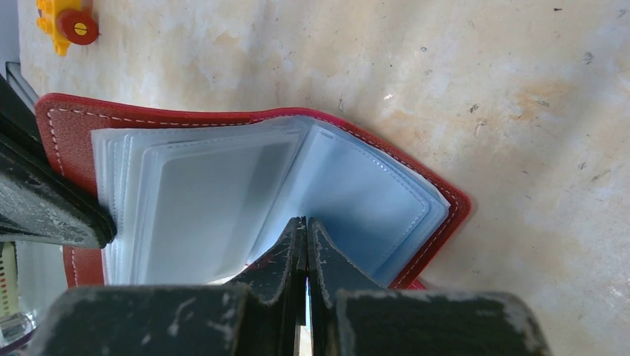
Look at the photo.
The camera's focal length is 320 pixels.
**Question:** Could the gripper sweep through the whole left half of the photo and hit the small yellow toy car located at (x=70, y=27)?
**Answer:** yes

**Question:** Without any mirroring error, which side of the gripper does the small yellow toy car located at (x=70, y=27) show up on in the camera image, right or left?
**Answer:** left

**Question:** Suppose the right side of the image were blacked out. Would the part of the red cover located at (x=70, y=115) be hidden?
**Answer:** no

